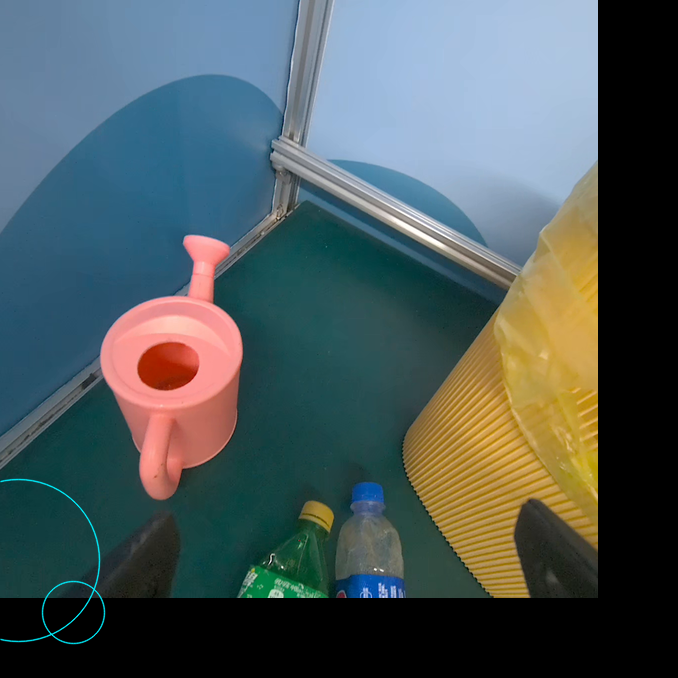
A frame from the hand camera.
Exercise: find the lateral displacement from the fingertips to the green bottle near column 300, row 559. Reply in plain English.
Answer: I'd say 1.2 inches left.
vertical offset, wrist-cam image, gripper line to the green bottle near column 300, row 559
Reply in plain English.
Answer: 7.3 inches down relative to the gripper axis.
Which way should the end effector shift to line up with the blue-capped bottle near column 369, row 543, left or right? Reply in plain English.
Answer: That's right.
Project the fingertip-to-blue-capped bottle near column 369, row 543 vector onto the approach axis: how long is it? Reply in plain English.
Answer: About 4.2 inches along the axis.
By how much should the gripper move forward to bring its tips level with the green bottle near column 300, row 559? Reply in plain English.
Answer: 3.9 inches.
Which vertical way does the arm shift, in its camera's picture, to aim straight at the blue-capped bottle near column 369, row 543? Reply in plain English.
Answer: Go down to aim at the blue-capped bottle near column 369, row 543.
